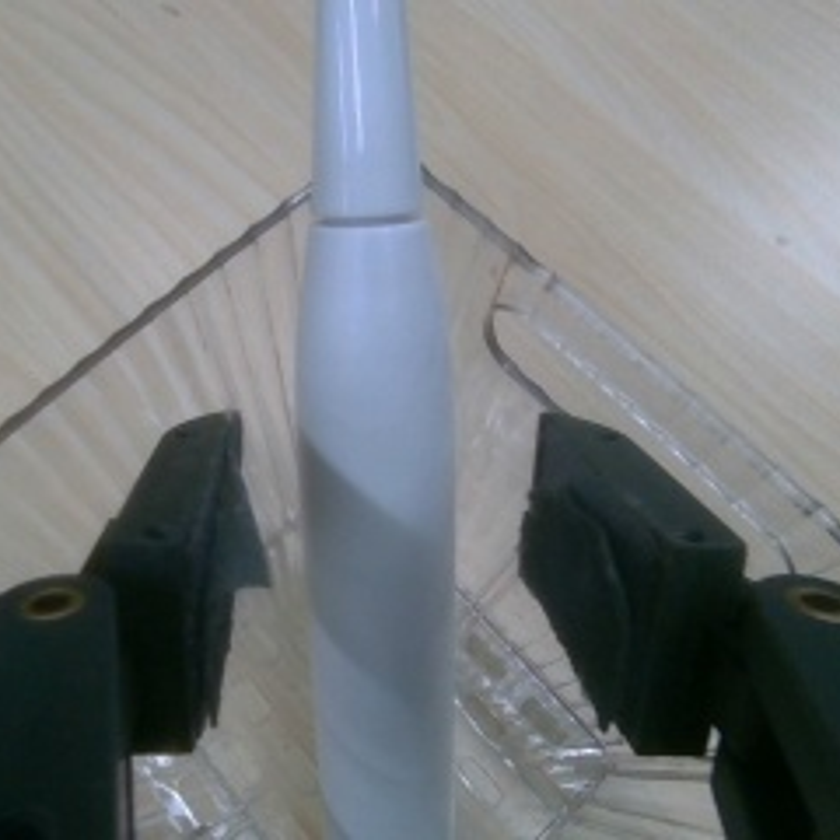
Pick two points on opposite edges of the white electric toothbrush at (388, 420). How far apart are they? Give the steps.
Physical span ≈ 2.2 cm
Opposite edges: (299, 420), (453, 420)
Span in the image = 453 - 299 = 154 px
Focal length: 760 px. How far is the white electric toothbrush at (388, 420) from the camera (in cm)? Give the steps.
Distance from the camera = focal length · physical span / span in the image = 760 · 2.2 / 154 = 10.9 cm
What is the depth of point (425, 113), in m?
0.27
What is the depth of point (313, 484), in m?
0.11
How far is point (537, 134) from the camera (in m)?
0.27
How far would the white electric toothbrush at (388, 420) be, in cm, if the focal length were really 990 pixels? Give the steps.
Distance from the camera = focal length · physical span / span in the image = 990 · 2.2 / 154 = 14.1 cm
